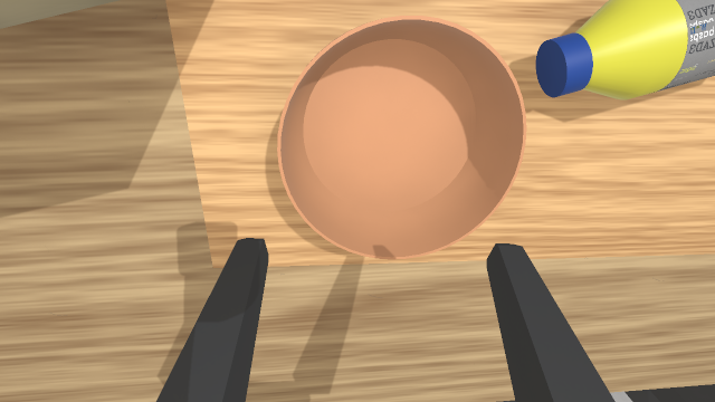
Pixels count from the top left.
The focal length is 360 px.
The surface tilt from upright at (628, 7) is 22°.
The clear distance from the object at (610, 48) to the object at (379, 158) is 24 mm.
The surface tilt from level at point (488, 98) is 71°.
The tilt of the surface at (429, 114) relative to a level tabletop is 0°.
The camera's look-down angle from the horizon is 65°.
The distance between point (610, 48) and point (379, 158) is 131 mm.
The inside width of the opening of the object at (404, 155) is 125 mm.
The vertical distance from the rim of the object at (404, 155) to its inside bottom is 42 mm.
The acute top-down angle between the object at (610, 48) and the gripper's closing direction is 16°.
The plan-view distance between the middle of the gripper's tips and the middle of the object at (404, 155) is 24 mm.
